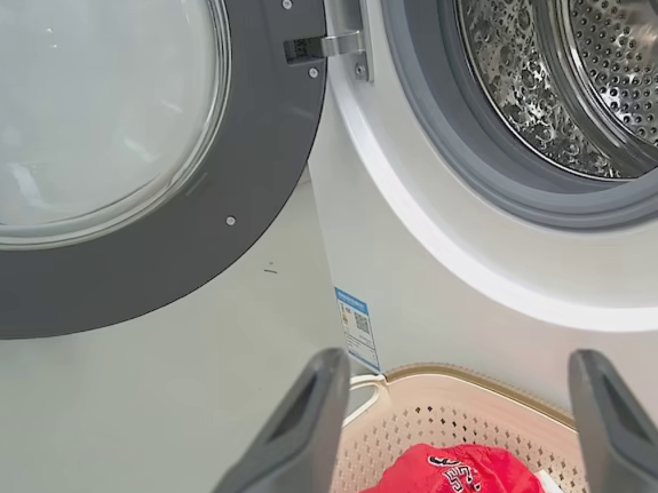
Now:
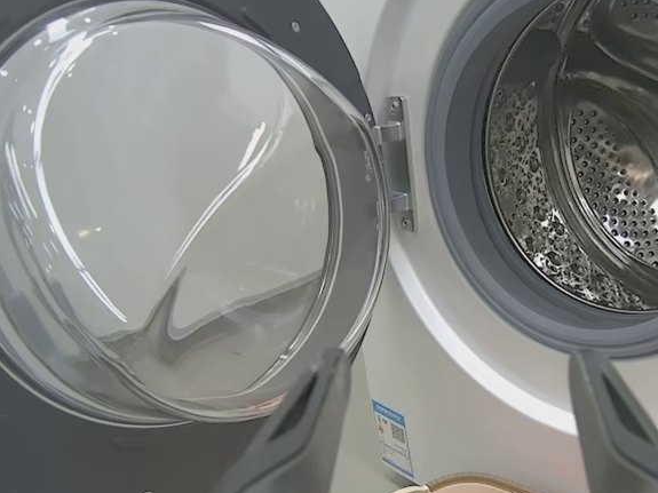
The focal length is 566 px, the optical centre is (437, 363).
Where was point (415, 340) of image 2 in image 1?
[374, 211]
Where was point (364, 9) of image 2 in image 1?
out of view
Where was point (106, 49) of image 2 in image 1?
out of view
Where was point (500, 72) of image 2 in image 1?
out of view
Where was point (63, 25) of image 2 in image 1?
out of view
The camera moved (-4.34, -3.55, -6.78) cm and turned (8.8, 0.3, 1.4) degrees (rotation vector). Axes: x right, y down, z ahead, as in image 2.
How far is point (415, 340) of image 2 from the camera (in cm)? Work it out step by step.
Match in image 1: (374, 211)
Lens distortion: small
With the camera's turn undone = (374, 211) rotated by (-8.8, -0.3, -1.4) degrees = (370, 303)
Shift in x = 370 - 415 = -45 px
Pixels from centre = 370 - 437 = -67 px
Depth = (focal length × move right - pixels from centre × move ahead) / shift = (566 × (-4.34) - (-67) × (-6.78)) / (-45) = (-2456.44 - 454.26) / (-45) = -2910.7 / (-45) = 64.7 cm
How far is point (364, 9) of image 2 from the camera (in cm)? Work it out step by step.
Match in image 1: out of view, so can't triangulate
Estimated depth ≈ 49.2 cm
